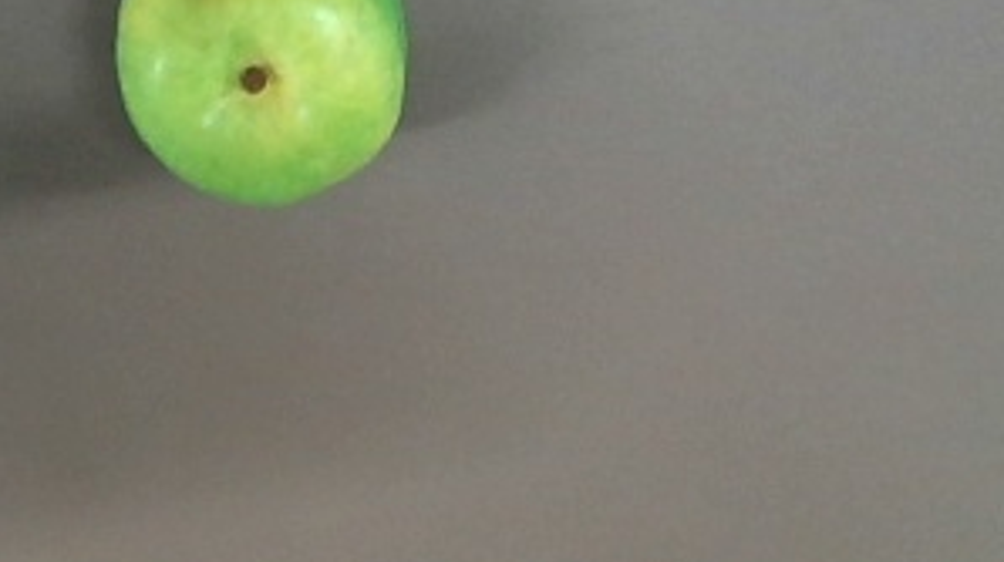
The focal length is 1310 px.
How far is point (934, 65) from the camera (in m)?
0.399
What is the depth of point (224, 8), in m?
0.332
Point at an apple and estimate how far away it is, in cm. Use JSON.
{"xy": [261, 48], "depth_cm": 33.4}
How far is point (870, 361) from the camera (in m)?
0.440
